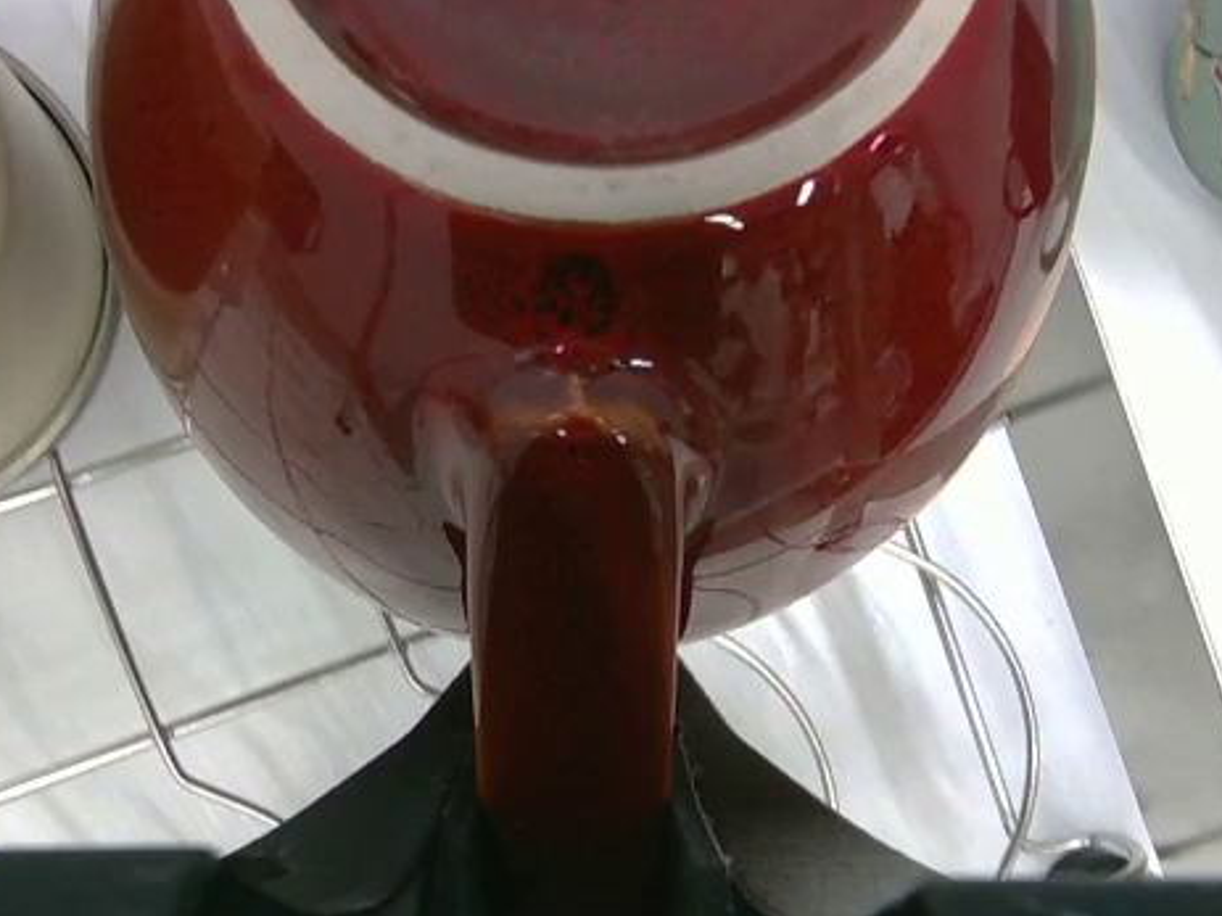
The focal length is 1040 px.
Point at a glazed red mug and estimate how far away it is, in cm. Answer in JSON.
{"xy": [589, 265], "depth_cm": 7.8}
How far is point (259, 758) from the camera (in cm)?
20.2
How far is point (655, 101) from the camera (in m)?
0.078
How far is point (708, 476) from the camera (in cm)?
9.3
